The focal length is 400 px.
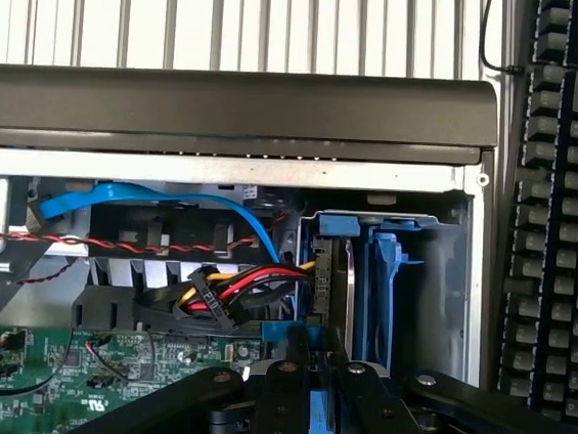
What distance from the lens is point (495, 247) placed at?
32.4 centimetres

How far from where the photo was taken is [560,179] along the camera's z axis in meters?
0.301

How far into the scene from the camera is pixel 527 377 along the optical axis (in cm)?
29.1

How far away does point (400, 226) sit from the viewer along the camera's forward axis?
194mm

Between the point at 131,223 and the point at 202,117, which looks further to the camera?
the point at 131,223

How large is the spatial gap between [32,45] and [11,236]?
259 mm

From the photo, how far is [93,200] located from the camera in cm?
16.8

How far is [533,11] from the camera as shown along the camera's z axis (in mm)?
326

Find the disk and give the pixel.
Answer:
(315,413)

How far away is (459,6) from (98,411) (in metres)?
0.443

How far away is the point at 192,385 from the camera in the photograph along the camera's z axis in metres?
0.094

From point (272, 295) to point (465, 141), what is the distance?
0.103 meters

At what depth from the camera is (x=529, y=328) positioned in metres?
0.290

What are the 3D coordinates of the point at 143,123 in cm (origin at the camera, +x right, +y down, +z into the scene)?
(-5.8, -3.7, 15.9)

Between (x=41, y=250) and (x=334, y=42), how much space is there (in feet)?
0.899

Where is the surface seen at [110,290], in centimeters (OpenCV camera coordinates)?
(-10.4, 4.3, 23.1)

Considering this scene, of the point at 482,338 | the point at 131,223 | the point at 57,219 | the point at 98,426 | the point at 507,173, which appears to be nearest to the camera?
the point at 98,426

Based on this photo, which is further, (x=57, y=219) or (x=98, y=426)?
(x=57, y=219)
